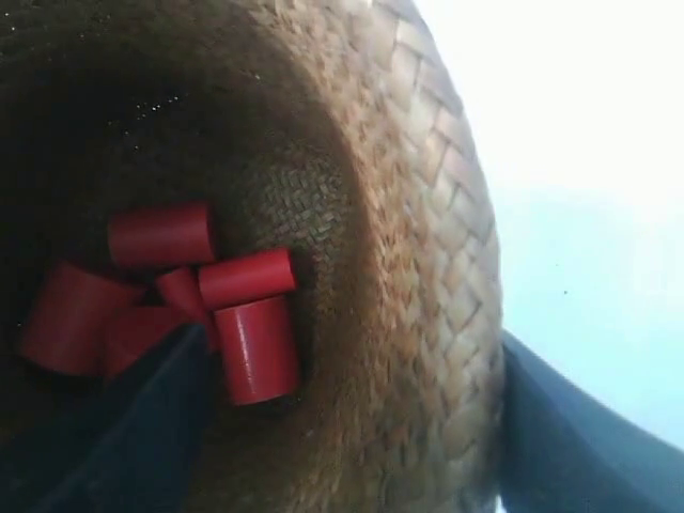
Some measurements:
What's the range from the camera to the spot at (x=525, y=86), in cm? Approximately 37.1 cm.
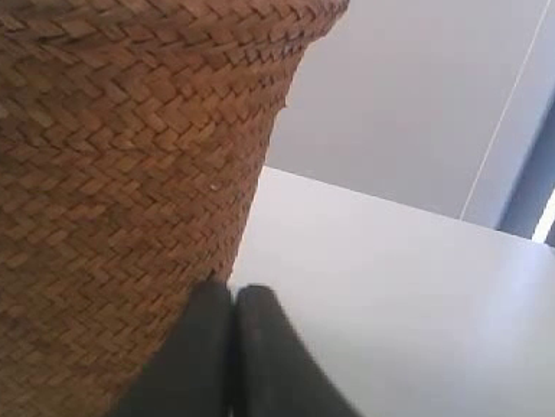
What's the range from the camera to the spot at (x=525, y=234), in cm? Approximately 108.0 cm.
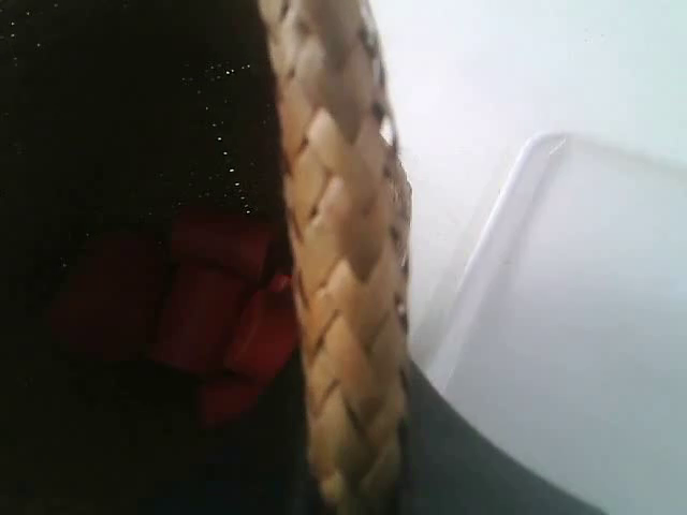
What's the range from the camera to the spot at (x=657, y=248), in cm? Approximately 36.0 cm.
